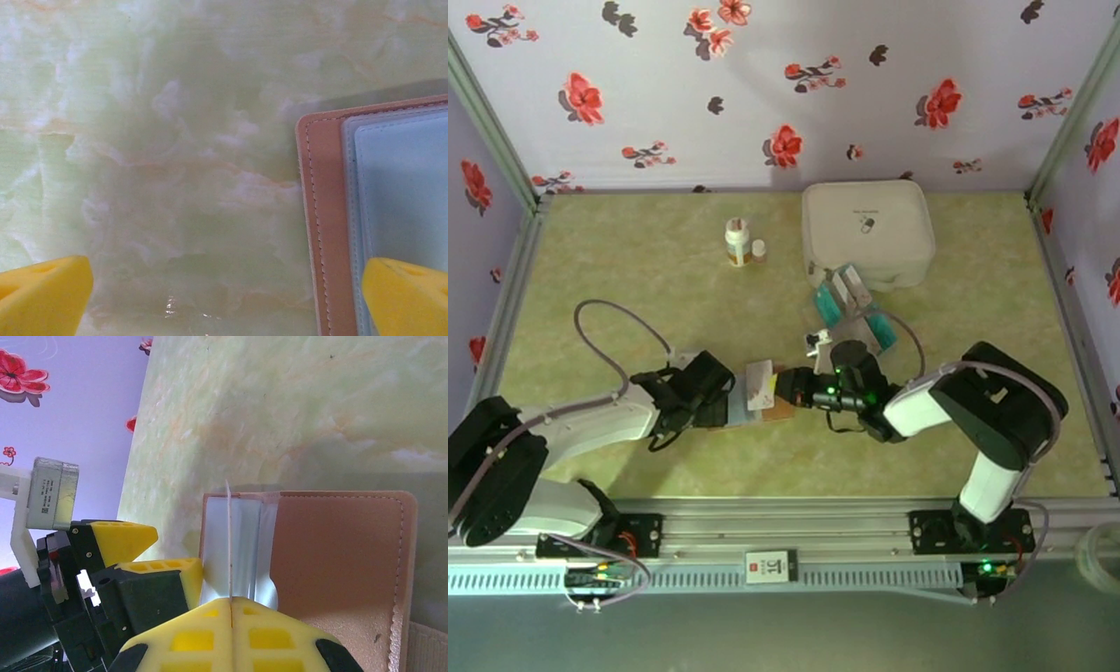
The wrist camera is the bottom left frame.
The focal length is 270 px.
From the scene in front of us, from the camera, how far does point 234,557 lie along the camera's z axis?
16.5 centimetres

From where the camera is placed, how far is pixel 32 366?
0.51 meters

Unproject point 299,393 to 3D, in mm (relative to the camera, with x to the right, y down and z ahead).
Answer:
(42, -64, 155)

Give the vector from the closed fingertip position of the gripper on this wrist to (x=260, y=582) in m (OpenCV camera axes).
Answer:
(0.017, 0.006, 0.054)

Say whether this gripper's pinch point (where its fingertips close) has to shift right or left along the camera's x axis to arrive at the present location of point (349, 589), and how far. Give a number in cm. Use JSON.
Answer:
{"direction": "right", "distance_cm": 4.5}

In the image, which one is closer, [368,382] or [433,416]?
[433,416]

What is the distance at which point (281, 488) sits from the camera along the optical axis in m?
0.16

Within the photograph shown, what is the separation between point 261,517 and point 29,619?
0.15m

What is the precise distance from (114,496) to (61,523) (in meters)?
0.49

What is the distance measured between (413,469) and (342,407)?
0.154 feet

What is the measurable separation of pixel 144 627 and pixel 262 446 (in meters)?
0.13

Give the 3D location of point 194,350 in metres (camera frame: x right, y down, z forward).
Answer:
(-0.037, -0.181, 0.319)

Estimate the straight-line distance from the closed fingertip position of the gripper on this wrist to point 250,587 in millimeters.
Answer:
61

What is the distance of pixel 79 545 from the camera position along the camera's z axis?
24.1cm

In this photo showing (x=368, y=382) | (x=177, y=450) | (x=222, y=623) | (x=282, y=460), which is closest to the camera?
(x=222, y=623)

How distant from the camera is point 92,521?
10.16 inches

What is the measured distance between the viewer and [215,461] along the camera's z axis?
0.23m

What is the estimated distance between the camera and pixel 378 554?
0.312 ft

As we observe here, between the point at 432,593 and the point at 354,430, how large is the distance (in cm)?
7.2

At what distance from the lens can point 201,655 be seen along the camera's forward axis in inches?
2.35

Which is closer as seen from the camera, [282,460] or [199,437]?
[282,460]

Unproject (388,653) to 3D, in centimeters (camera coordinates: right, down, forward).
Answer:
(5.4, 4.9, 8.9)

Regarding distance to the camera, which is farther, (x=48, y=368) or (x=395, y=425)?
(x=48, y=368)

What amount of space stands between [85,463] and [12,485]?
1.545ft

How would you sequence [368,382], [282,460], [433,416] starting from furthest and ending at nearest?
[282,460], [368,382], [433,416]

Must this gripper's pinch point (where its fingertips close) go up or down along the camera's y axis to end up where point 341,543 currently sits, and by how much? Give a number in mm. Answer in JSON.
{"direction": "up", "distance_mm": 21}

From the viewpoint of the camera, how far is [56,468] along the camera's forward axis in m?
0.16
